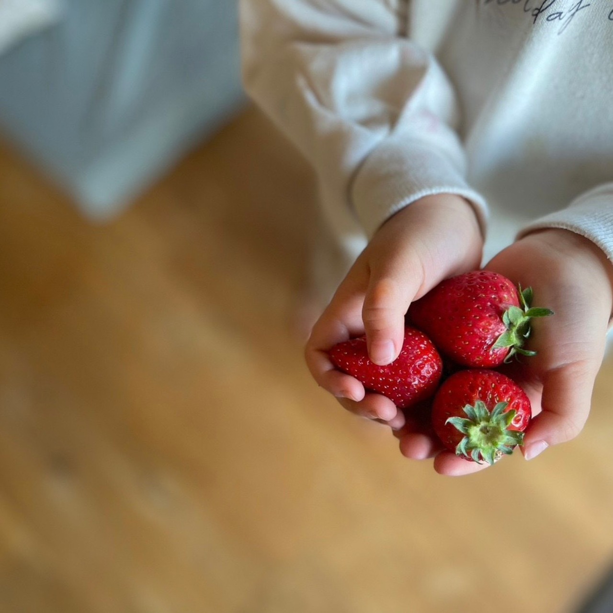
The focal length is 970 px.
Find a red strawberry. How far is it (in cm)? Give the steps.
Position in the image: (477, 318)
Opposite edges: (409, 313), (551, 314)
Size in pixels = √((551 - 409)² + (314 - 313)²) = 142 px
Actual size ≈ 5.0 cm
Distance from the camera = focal length × actual size / size in pixels = 970 × 5.0 / 142 = 34.2 cm
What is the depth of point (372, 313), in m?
0.318
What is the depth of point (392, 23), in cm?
40.2
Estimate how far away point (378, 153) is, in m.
0.386
